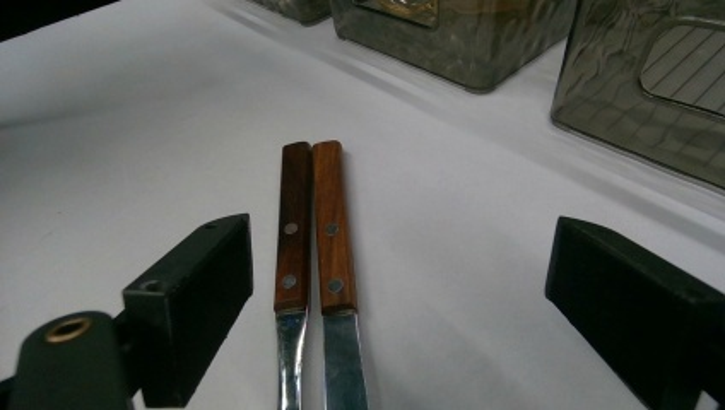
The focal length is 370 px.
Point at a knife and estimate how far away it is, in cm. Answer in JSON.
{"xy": [341, 289], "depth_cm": 14.0}
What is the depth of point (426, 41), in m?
0.228
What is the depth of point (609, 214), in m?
0.154
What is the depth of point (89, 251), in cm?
18.6
